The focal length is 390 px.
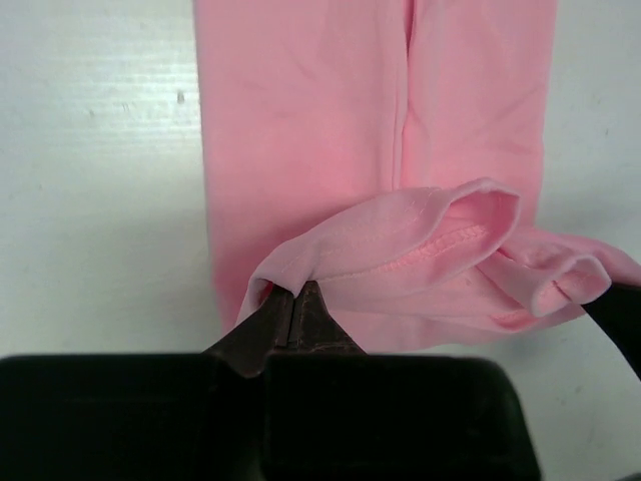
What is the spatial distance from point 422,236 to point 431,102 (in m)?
0.124

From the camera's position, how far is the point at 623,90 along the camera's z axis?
27.5cm

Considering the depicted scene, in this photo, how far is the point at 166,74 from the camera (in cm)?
20.0

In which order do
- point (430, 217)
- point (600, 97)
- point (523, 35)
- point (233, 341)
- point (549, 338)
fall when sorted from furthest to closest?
point (549, 338), point (600, 97), point (523, 35), point (430, 217), point (233, 341)

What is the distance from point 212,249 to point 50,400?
0.194 m

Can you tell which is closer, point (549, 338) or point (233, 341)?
point (233, 341)

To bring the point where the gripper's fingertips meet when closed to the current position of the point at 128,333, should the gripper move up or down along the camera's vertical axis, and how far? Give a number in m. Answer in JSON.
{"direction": "down", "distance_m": 0.033}

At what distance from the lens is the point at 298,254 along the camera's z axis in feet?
0.461

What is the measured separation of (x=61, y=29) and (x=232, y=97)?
84mm

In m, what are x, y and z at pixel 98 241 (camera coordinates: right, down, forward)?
(-0.114, -0.002, 0.207)

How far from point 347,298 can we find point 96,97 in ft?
0.519

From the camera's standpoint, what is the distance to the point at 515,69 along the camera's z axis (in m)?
0.250

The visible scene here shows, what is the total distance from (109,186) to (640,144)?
0.361 metres

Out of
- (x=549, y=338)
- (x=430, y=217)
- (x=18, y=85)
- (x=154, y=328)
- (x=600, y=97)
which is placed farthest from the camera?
(x=549, y=338)

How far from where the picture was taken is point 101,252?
0.209 m

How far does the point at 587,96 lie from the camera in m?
0.268

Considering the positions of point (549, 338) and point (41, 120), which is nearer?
point (41, 120)

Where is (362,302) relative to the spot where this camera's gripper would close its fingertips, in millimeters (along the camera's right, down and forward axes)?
(26, 8, 17)

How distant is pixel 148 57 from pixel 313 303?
16.0 cm

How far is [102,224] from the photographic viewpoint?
206 millimetres

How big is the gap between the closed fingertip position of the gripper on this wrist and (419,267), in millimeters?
52

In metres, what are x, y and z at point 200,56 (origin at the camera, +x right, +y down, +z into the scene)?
(-0.058, -0.097, 0.202)

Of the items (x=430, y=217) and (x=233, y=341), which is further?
(x=430, y=217)

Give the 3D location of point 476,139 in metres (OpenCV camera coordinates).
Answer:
(0.106, -0.067, 0.253)

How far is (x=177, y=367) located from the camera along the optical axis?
0.035 m

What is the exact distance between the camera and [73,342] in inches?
8.42

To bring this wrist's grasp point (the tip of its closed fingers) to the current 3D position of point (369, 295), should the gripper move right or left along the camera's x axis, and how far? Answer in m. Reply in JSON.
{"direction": "right", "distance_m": 0.028}
